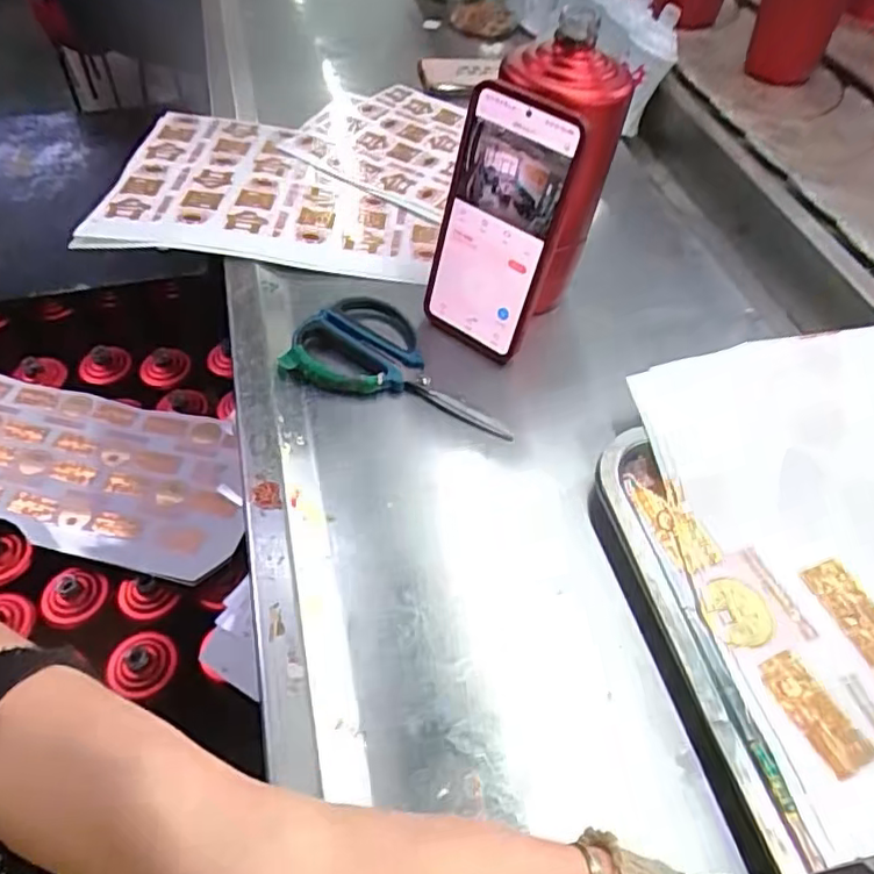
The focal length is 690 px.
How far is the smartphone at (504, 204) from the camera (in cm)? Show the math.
Edge pixels: (534, 98), (462, 342)
Physical size parallel to the image plane ≈ 16.9 cm
Size in the image = √((534 - 462)² + (342 - 98)²) = 254 px
Depth = focal length × physical size / size in the image = 690 × 16.9 / 254 = 45.9 cm
